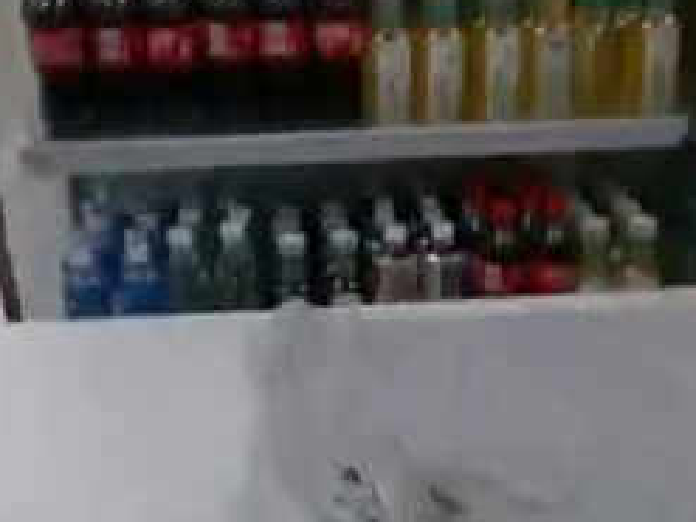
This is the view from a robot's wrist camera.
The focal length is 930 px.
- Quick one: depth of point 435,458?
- The camera is 380 millimetres from point 435,458.
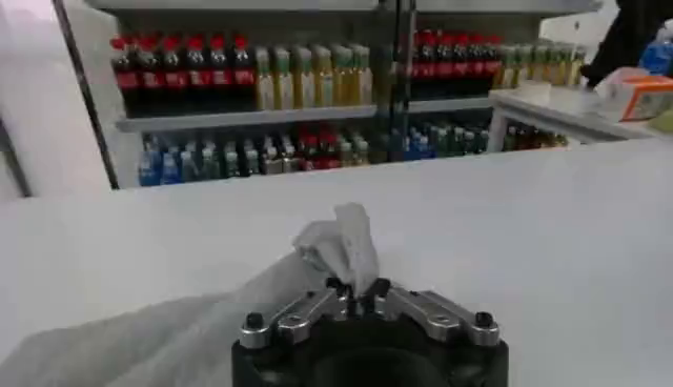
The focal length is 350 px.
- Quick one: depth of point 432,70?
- The camera is 1332 millimetres from point 432,70.
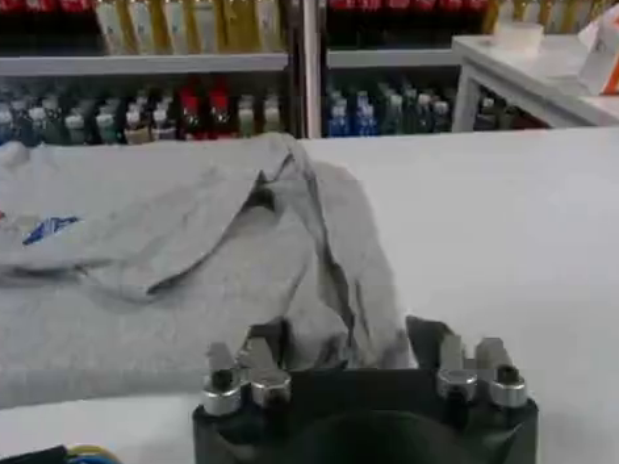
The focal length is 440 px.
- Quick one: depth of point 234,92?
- The camera is 1280 millimetres from point 234,92.
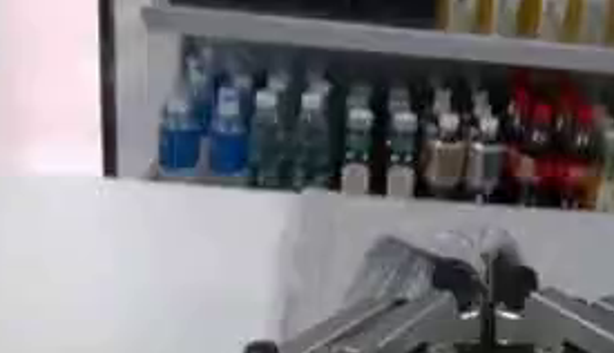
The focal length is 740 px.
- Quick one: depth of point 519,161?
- The camera is 1207 millimetres from point 519,161.
